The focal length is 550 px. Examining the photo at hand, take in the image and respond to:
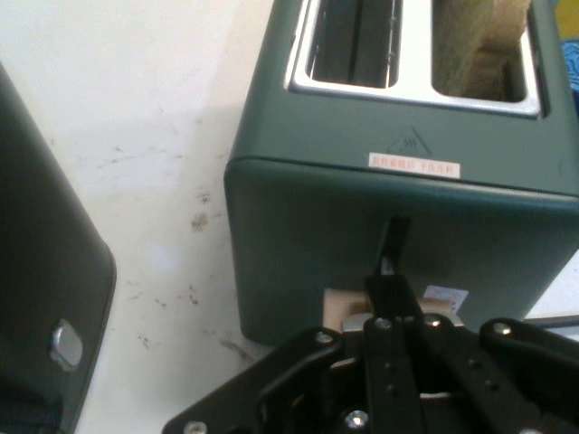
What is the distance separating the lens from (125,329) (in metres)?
0.325

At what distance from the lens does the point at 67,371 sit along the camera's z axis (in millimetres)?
272

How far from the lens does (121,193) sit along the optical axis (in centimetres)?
38.4

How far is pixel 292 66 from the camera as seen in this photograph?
214 millimetres

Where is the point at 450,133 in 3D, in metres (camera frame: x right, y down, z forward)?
(0.056, -0.029, 0.191)

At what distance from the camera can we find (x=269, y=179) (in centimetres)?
18.6

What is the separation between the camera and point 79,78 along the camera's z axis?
454mm

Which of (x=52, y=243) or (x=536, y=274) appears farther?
(x=52, y=243)

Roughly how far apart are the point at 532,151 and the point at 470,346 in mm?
92

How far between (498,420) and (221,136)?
1.140 ft

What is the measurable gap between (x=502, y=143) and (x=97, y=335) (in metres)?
0.236

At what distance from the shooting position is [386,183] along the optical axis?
0.180 m

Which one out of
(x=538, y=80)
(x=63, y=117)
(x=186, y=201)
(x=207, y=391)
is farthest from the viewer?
(x=63, y=117)

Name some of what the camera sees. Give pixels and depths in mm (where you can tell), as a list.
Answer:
- bread (488, 46): 217 mm
- knob (343, 308)

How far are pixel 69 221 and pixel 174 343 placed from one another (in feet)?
0.311

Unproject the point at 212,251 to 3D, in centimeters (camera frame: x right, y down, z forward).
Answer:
(-5.1, 2.3, 35.8)

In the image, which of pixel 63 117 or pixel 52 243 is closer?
pixel 52 243

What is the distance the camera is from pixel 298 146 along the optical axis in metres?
0.188
